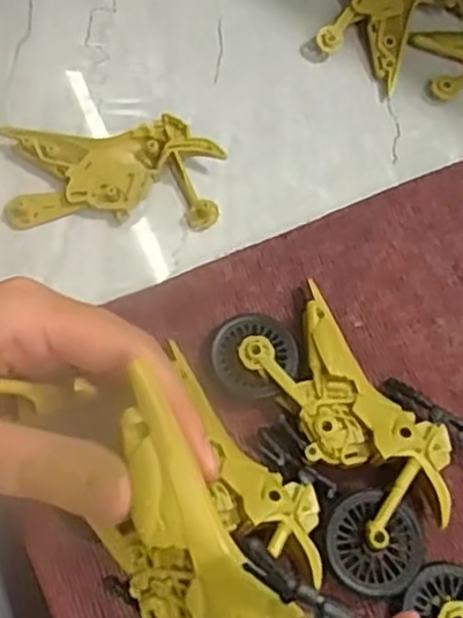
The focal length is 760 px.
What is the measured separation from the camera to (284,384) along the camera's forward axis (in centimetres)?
31.6

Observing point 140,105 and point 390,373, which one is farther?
point 140,105

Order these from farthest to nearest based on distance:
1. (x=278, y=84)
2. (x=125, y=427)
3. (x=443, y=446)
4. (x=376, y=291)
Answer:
(x=278, y=84)
(x=376, y=291)
(x=443, y=446)
(x=125, y=427)

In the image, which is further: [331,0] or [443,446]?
[331,0]

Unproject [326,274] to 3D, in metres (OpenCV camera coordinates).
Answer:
(0.043, -0.016, 0.347)

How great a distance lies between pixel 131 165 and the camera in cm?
35.1

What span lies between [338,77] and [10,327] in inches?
9.61

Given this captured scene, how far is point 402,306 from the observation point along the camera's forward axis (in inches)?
13.59

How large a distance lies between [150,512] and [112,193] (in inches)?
7.28

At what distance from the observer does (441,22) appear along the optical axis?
403 millimetres

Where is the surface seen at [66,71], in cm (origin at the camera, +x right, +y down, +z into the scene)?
(-8.3, -12.0, 37.1)

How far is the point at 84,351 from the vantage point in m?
0.217

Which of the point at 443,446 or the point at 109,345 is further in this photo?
the point at 443,446

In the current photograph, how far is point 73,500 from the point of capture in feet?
0.657

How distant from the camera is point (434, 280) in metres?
0.351

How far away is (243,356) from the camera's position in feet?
1.044

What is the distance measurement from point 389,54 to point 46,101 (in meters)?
0.176

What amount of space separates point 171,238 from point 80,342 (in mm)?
144

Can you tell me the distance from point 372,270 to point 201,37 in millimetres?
152

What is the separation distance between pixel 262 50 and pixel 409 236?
0.414ft

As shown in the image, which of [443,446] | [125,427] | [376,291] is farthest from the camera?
[376,291]

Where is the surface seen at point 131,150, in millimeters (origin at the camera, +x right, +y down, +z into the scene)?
(-47, -75, 353)

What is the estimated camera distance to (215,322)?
1.095 ft
